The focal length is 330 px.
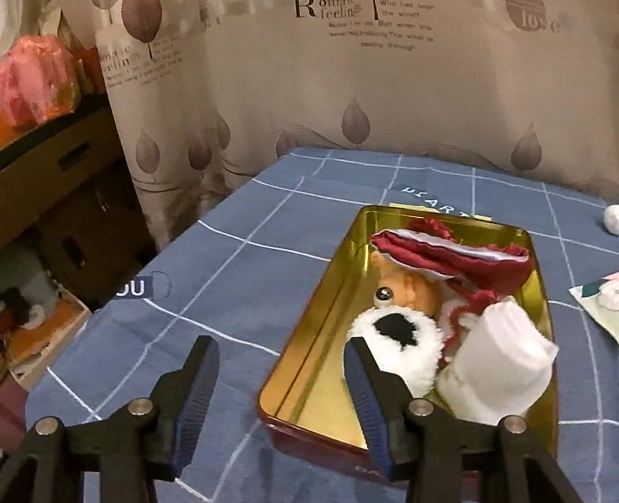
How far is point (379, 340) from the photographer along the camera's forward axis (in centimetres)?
19.6

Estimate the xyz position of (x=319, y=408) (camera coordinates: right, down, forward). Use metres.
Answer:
(0.008, 0.106, 0.206)

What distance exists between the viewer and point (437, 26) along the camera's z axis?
0.364 meters

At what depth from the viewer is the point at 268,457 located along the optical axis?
0.177 metres

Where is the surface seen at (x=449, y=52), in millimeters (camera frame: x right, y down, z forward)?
(210, -286, 386)

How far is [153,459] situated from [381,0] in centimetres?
52.8

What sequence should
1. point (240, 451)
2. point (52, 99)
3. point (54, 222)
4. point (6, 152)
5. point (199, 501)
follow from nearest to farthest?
point (199, 501)
point (240, 451)
point (6, 152)
point (52, 99)
point (54, 222)

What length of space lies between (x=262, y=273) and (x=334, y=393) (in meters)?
0.155

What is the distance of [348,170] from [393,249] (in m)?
0.317

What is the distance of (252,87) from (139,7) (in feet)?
0.891

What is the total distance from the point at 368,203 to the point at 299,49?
0.290 m

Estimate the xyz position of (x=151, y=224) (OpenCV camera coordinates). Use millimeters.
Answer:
(-351, -62, 675)

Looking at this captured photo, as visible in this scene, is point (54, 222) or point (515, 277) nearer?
point (515, 277)

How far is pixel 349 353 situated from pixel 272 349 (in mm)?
154

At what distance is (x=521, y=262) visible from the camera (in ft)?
0.575

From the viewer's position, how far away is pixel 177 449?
2.49 inches

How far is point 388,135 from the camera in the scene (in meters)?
0.519

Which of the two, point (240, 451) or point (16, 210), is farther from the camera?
point (16, 210)

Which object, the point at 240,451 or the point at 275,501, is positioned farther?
the point at 240,451

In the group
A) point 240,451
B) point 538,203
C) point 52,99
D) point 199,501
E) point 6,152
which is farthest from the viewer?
point 52,99

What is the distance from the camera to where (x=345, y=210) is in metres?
0.419

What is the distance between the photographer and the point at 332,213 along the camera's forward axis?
413 millimetres

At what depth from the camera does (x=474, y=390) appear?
6.50 inches
